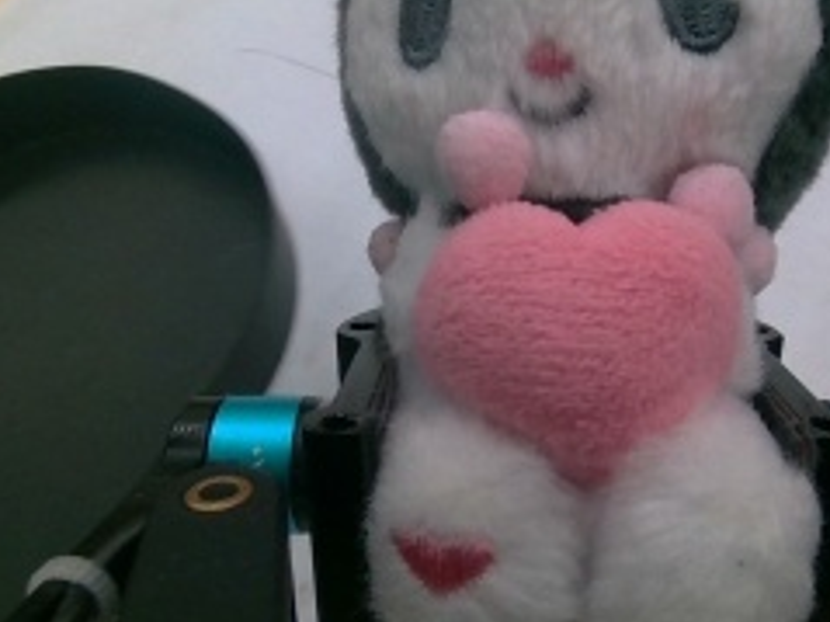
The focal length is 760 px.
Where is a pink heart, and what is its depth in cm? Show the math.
Position in the image: (578, 331)
Endpoints: (466, 225), (702, 397)
Span in pixels = sqrt((702 - 466)^2 + (397 - 225)^2) = 292 px
Physical span ≈ 2.1 cm
Depth = focal length * physical span / span in pixels = 760 * 2.1 / 292 = 5.5 cm
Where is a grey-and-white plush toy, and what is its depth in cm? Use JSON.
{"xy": [578, 283], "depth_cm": 5.3}
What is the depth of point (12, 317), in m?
0.243
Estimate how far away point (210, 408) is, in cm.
8.9
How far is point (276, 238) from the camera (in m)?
0.225
